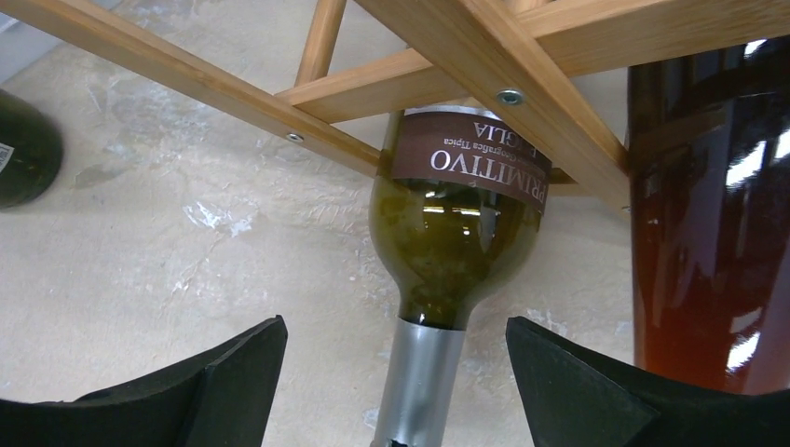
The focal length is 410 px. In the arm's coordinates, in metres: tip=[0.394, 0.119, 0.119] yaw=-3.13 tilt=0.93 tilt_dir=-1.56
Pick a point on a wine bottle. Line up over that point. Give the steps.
Wine bottle: at (31, 143)
Spot straight below the gripper: (396, 325)
Error right in the image ≈ -0.214 m
Error up in the image ≈ 0.103 m
Image right, in the arm's axes = (cos(yaw), sin(yaw)) = (cos(-3.13), sin(-3.13)) = (-1.000, -0.012)
Image up, in the arm's axes = (-sin(yaw), cos(yaw)) = (0.012, -1.000)
Move = error right * image right + error up * image up = -0.214 * (-1.000, -0.012) + 0.103 * (0.012, -1.000) = (0.215, -0.100) m
Target = tip + move = (0.394, 0.119) + (0.215, -0.100) = (0.609, 0.019) m
Distance to move = sqrt(0.215^2 + (-0.100)^2) = 0.237 m
Lined up to begin with (within 0.02 m)? 0.237 >= 0.02, so no
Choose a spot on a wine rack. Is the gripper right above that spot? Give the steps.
Wine rack: at (495, 48)
Spot straight below the gripper: (396, 325)
Error right in the image ≈ 0.022 m
Error up in the image ≈ 0.062 m
Image right, in the arm's axes = (cos(yaw), sin(yaw)) = (cos(-3.13), sin(-3.13)) = (-1.000, -0.012)
Image up, in the arm's axes = (-sin(yaw), cos(yaw)) = (0.012, -1.000)
Move = error right * image right + error up * image up = 0.022 * (-1.000, -0.012) + 0.062 * (0.012, -1.000) = (-0.021, -0.062) m
Target = tip + move = (0.394, 0.119) + (-0.021, -0.062) = (0.373, 0.057) m
Distance to move = sqrt((-0.021)^2 + (-0.062)^2) = 0.065 m
Lined up (within 0.02 m)? 0.065 >= 0.02, so no
